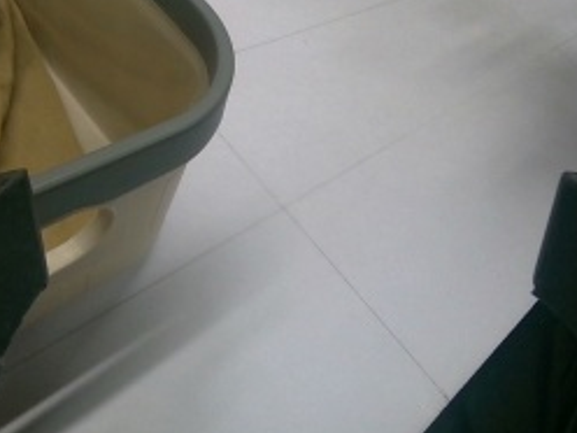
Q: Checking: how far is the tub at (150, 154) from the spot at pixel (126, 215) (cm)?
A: Estimated: 2.8 centimetres.
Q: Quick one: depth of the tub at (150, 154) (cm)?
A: Roughly 11.7 centimetres.
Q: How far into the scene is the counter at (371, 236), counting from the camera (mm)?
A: The counter at (371, 236) sits about 240 millimetres away.
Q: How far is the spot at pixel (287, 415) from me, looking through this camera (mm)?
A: 180 millimetres or so.
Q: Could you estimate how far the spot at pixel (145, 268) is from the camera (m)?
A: That's 0.191 metres.
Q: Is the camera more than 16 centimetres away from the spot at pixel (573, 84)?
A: Yes.
